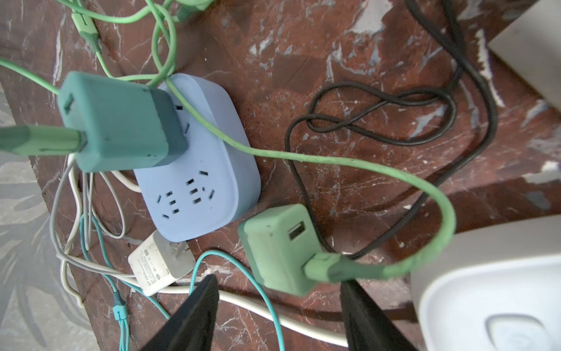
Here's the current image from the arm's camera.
How far is the spot at pixel x=404, y=177 from where the picture was taken (cm)? Answer: Roughly 9.5 cm from the viewpoint.
Which is at less depth: the spot at pixel x=190, y=335 or the spot at pixel x=142, y=285? Answer: Looks like the spot at pixel x=190, y=335.
If you measured straight from the spot at pixel x=185, y=303 to the spot at pixel x=458, y=117 with a ruler, what would you get (cm)? Answer: Around 13.9 cm.
Depth comparison between the spot at pixel x=354, y=249 and the spot at pixel x=458, y=117: which is farther? Answer: The more distant is the spot at pixel x=354, y=249.
What is the direct line distance between the spot at pixel x=404, y=177 and the spot at pixel x=190, y=335 (cm)? Answer: It's about 10.8 cm.
